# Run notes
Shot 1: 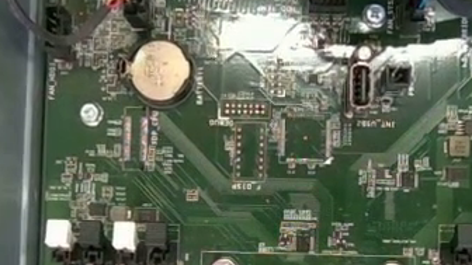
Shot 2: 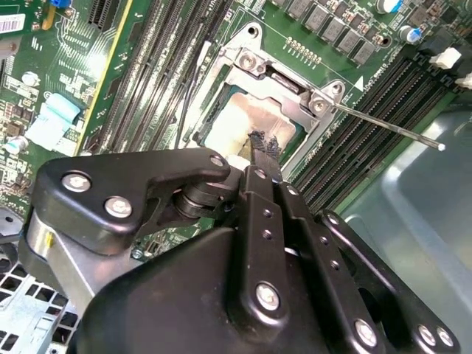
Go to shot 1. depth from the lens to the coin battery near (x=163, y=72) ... 0.182 m.
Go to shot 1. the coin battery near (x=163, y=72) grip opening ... 0.020 m.
